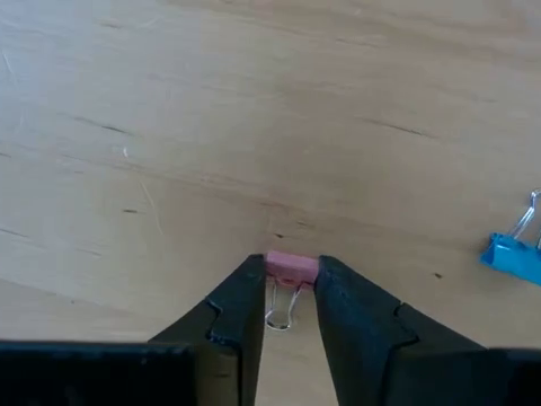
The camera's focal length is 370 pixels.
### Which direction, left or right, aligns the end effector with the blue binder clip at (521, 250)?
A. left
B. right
B.

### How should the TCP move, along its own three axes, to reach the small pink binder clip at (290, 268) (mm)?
left 1 mm, up 2 mm and back 3 mm

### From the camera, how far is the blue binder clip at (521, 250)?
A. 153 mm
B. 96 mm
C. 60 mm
B.

